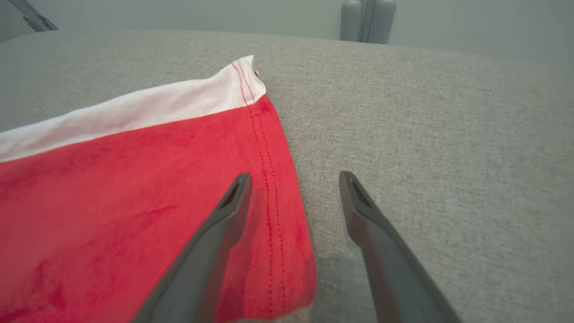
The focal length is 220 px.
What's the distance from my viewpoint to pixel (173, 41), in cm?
22.8cm.

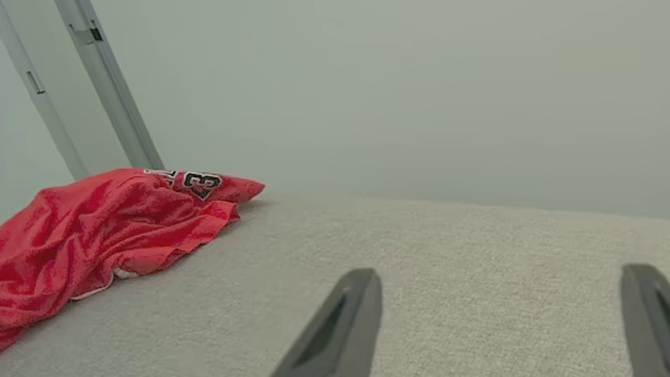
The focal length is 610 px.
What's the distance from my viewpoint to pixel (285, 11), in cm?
85.9cm.

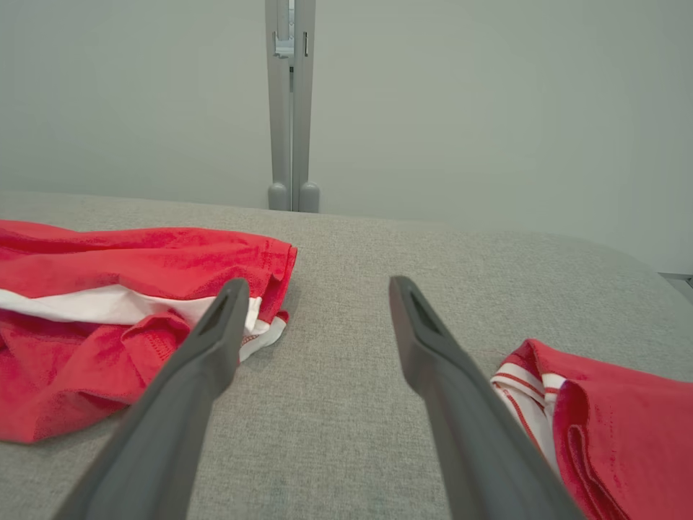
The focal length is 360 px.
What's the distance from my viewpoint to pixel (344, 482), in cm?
17.7cm.

